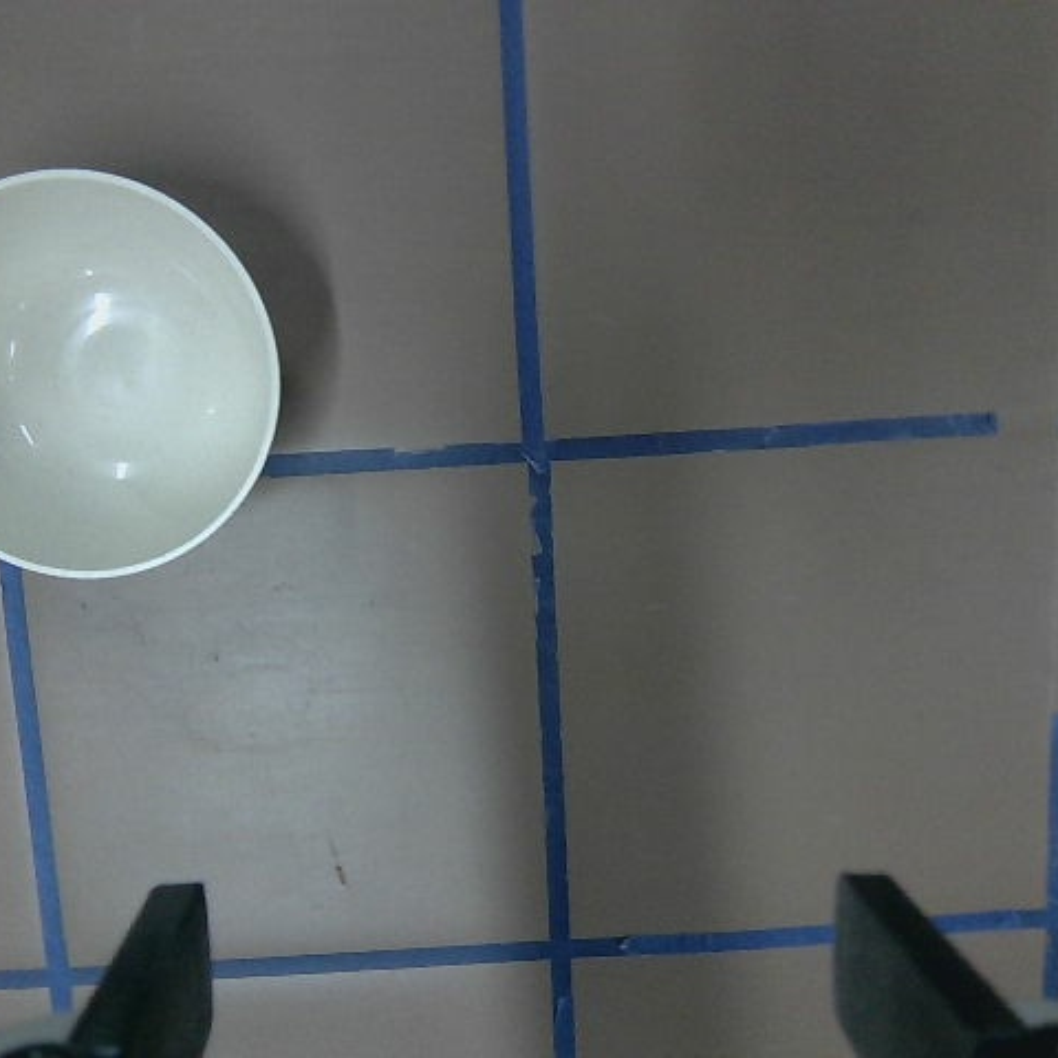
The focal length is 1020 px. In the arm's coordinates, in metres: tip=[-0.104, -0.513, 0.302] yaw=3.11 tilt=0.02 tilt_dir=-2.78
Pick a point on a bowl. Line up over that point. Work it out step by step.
Bowl: pixel (73, 362)
Spot straight below the gripper: (454, 589)
Offset right in the picture ~ -0.165 m
Offset up in the picture ~ 0.106 m
Picture right, in the arm's axes = (cos(yaw), sin(yaw)) = (cos(3.11), sin(3.11)) = (-1.000, 0.032)
Picture up, in the arm's axes = (-sin(yaw), cos(yaw)) = (-0.032, -1.000)
Move = offset right * picture right + offset up * picture up = -0.165 * (-1.000, 0.032) + 0.106 * (-0.032, -1.000) = (0.162, -0.111) m
Goal = tip + move = (-0.104, -0.513) + (0.162, -0.111) = (0.058, -0.624) m
Distance to move = sqrt(0.162**2 + (-0.111)**2) = 0.196 m
Lined up before moving (within 0.02 m)? 0.196 >= 0.02, so no
